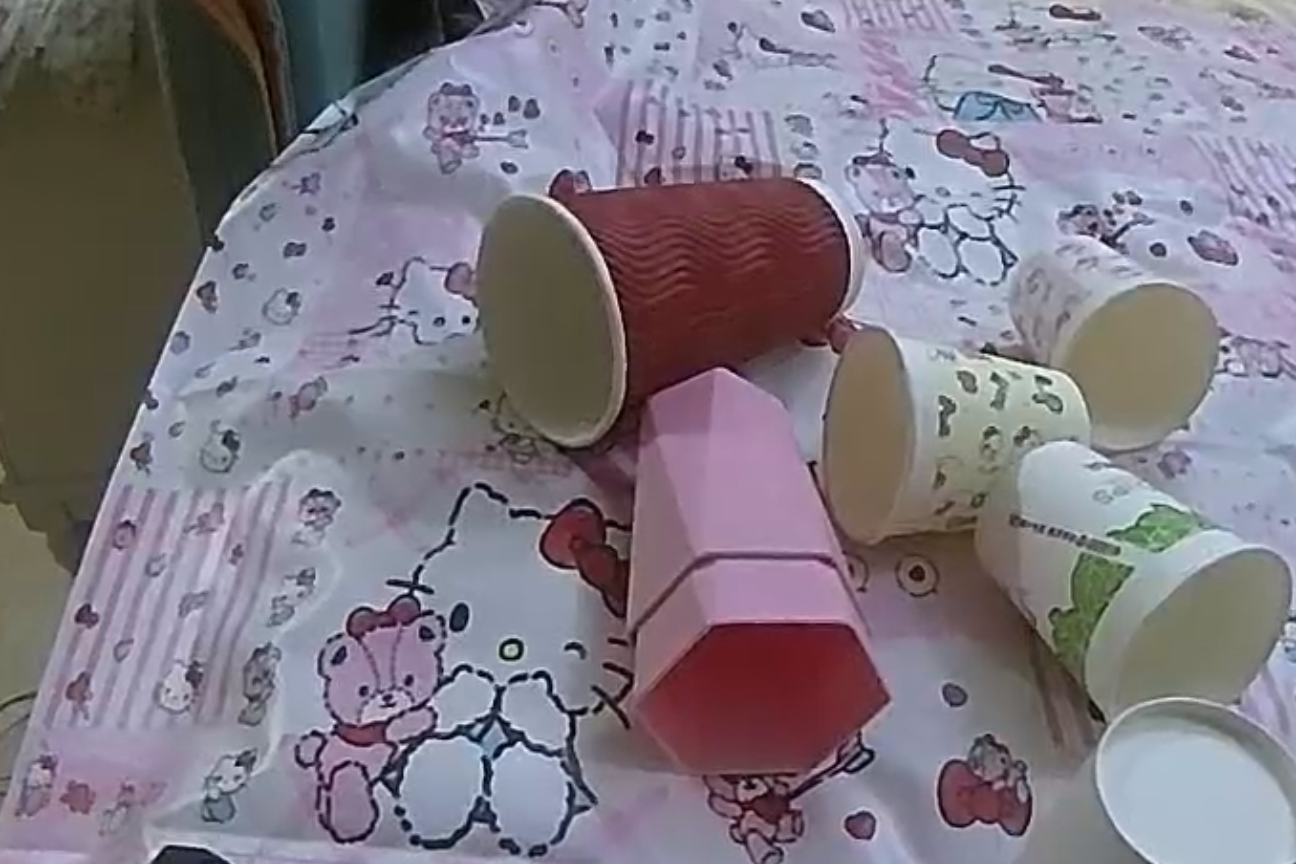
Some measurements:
[request] In the horizontal range covered by the patterned cup at (x=926, y=427) and the red cup at (x=606, y=297), is the red cup at (x=606, y=297) at the left or right end?
[reply] Left
[request] If the patterned cup at (x=926, y=427) were moved slightly rightward in the frame, would it get farther from the green-print cup at (x=1147, y=599) in the image?
[reply] No
[request] If things can only be pushed rightward in the camera's view, which of the red cup at (x=606, y=297) or the green-print cup at (x=1147, y=599) should be pushed to widen the gap between them?
[reply] The green-print cup
[request] Suppose the image is mirrored top-to-bottom; is the red cup at (x=606, y=297) then positioned lower in it than the green-print cup at (x=1147, y=599)?
[reply] Yes
